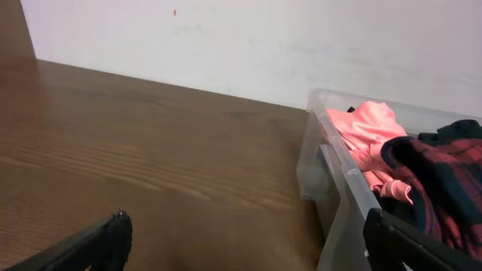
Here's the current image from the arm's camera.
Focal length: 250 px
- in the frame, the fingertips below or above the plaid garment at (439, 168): below
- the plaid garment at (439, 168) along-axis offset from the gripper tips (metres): 0.09
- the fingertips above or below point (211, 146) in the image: below
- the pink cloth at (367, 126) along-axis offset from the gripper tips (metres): 0.19
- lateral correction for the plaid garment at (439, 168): right
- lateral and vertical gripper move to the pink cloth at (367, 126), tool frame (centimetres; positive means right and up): 15, -4
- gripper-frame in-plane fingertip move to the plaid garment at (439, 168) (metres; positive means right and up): 0.16, -0.03
